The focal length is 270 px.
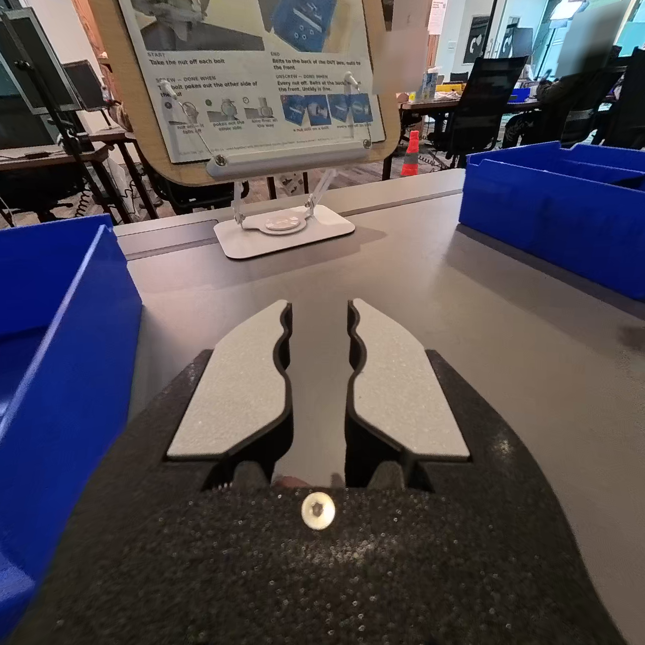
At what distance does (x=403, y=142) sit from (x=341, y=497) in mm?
5796

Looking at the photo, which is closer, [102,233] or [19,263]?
[102,233]

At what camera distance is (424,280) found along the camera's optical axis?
0.34m

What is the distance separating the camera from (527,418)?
0.20 meters

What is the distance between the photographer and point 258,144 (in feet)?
1.07

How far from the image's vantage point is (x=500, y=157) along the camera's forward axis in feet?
1.46

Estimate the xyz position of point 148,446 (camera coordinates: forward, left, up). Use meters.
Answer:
(0.064, 0.041, -0.029)

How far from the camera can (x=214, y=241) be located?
46.3 cm

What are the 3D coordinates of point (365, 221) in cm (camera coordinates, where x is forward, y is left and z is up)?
(50.1, -8.0, 18.8)

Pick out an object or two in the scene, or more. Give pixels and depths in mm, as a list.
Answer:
- grey table [401,279]: 349 mm
- white stand [279,230]: 463 mm
- orange cone [412,153]: 1647 mm
- blue bin [52,349]: 133 mm

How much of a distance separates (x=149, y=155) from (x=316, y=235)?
242 millimetres

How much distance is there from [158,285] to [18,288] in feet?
0.41

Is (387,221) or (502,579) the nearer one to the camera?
(502,579)

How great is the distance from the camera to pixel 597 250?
310mm

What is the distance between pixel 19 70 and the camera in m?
1.10

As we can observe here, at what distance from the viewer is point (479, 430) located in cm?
6.7

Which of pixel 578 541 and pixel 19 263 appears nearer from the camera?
pixel 578 541

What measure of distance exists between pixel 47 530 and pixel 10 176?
8.764ft
